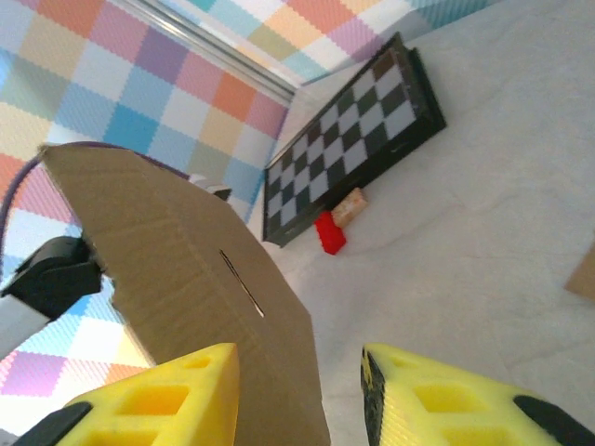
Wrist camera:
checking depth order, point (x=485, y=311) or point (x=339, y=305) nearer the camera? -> Point (x=485, y=311).
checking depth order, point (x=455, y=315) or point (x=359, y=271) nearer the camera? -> Point (x=455, y=315).
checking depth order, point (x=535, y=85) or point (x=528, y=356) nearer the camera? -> Point (x=528, y=356).
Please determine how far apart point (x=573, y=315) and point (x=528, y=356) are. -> Approximately 4.7 cm.
